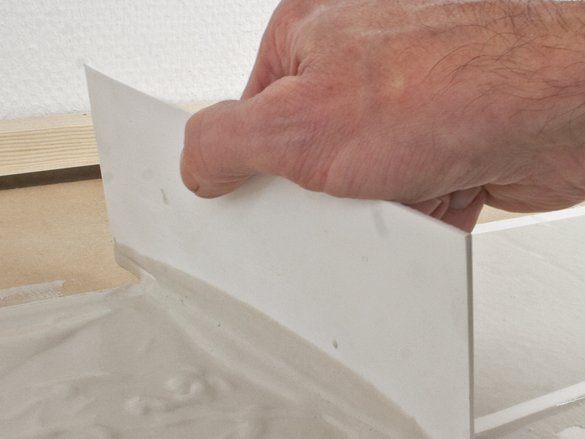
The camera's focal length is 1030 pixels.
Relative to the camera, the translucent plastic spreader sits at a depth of 39.4 cm.
